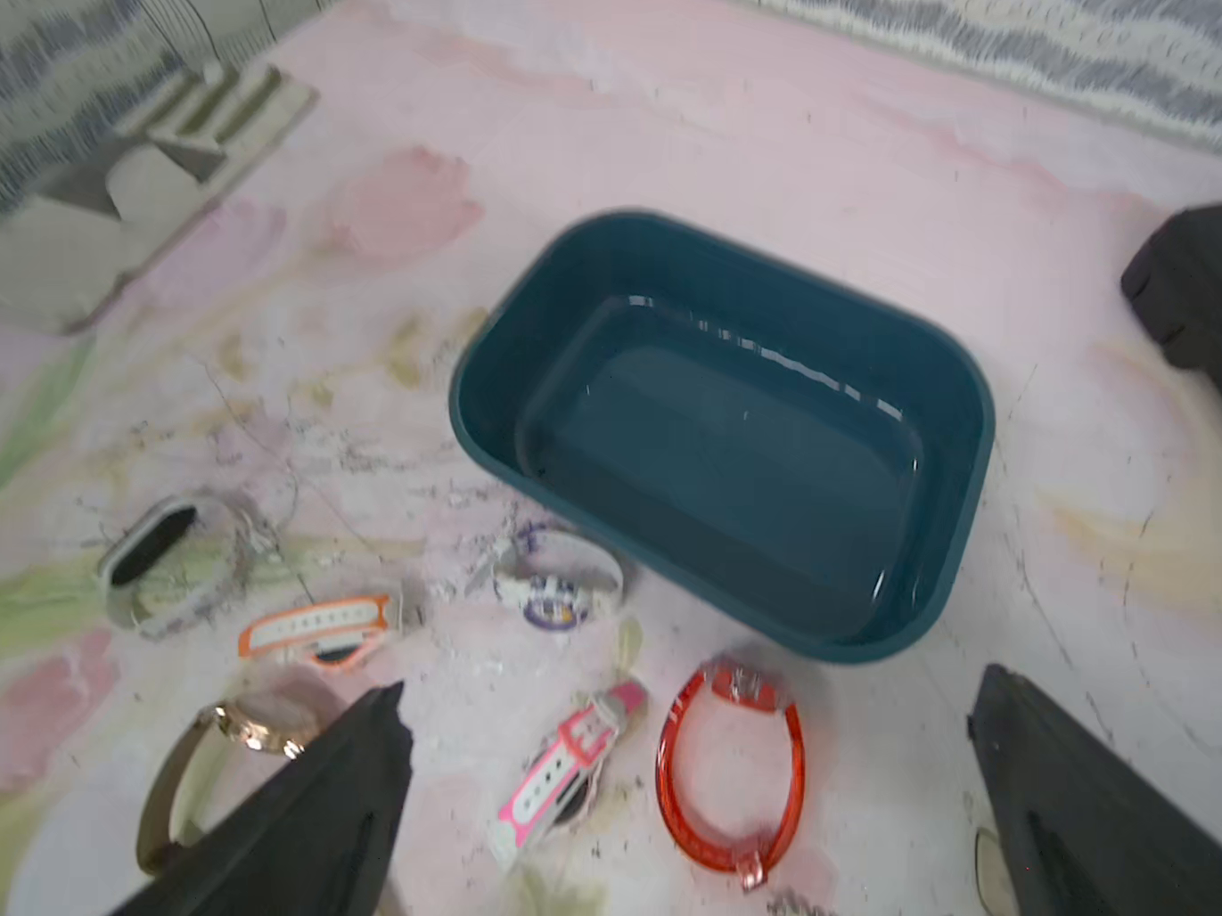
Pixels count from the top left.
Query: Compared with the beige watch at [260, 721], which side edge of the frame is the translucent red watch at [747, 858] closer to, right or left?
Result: Right
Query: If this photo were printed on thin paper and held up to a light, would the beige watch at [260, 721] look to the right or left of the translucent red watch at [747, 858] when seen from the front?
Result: Left
